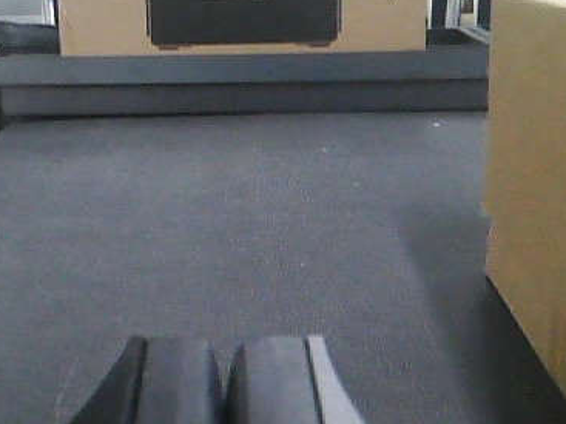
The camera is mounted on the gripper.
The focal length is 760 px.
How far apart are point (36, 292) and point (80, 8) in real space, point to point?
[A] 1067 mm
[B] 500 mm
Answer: B
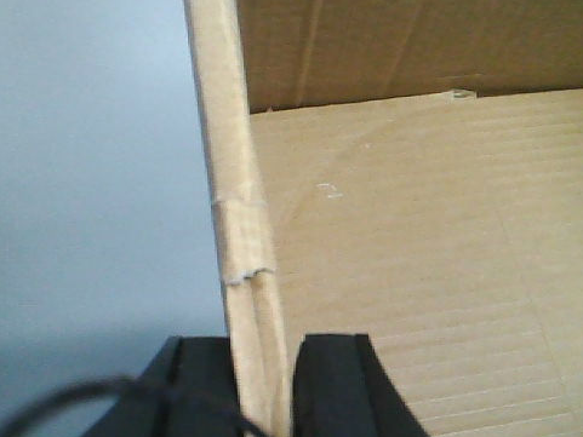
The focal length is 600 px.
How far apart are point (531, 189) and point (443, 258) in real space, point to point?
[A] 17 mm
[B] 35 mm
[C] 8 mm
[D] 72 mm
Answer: D
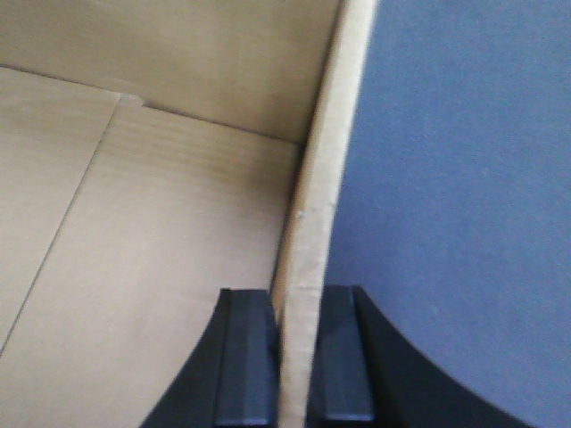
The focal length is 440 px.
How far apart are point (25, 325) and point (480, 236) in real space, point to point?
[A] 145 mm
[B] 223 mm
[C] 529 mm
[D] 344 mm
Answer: D
